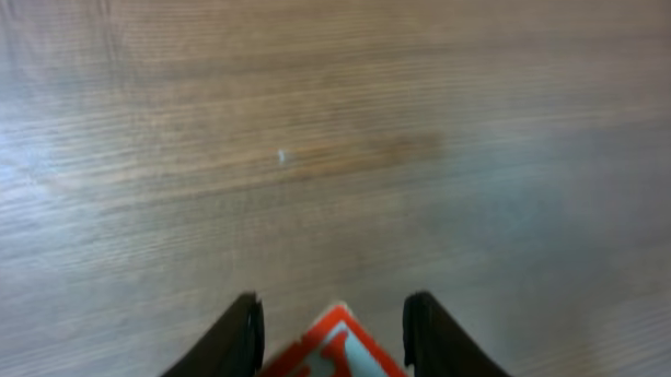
**Question:** Give me the direct distance from pixel (277,121) to pixel (288,310).
[1] 0.09 m
[2] 0.20 m
[3] 0.04 m
[4] 0.02 m
**Answer:** [1]

**Question:** dist pixel (646,247) to pixel (62,149)?
[1] 0.33 m
[2] 0.07 m
[3] 0.16 m
**Answer:** [1]

**Question:** Does pixel (646,247) lie farther from the camera than pixel (164,271)?
[1] No
[2] Yes
**Answer:** [2]

**Question:** I'm checking: pixel (308,151) further than 0.08 m from the camera?
[1] No
[2] Yes
**Answer:** [2]

**Question:** Calculate the distance from pixel (538,118) to pixel (164,271).
[1] 0.21 m
[2] 0.10 m
[3] 0.05 m
**Answer:** [1]

**Question:** Could you check which is nearer to the camera, pixel (62,149) or pixel (538,118)?
[1] pixel (538,118)
[2] pixel (62,149)
**Answer:** [2]

